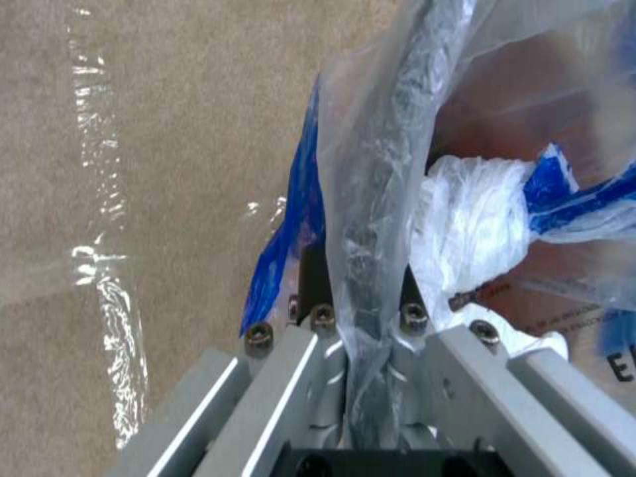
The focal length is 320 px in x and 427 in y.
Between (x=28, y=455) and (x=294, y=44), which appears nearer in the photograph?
(x=28, y=455)

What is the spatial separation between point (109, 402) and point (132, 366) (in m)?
0.035

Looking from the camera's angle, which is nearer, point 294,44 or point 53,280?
point 53,280

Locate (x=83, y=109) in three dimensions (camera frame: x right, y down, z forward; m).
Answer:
(-0.282, -0.116, 0.386)

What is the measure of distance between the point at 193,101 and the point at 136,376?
0.855 feet

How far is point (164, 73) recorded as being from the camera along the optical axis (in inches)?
16.28

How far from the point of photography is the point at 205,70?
0.427 m

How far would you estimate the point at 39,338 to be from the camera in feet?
1.145

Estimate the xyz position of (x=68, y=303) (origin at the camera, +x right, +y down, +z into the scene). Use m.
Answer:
(-0.279, 0.055, 0.359)

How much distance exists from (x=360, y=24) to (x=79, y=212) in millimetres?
429

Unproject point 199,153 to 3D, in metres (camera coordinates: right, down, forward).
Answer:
(-0.151, -0.081, 0.412)

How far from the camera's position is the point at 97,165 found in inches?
15.05

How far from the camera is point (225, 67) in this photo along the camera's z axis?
43.4 cm

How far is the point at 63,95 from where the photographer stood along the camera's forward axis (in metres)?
0.383

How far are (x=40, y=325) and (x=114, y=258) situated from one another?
90 mm

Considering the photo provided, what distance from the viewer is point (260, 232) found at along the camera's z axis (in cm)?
42.0

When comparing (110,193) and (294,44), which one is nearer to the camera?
(110,193)

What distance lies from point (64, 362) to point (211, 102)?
0.929 feet

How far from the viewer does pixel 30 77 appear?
14.85 inches

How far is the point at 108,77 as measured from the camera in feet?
1.301

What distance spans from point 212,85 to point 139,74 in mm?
90
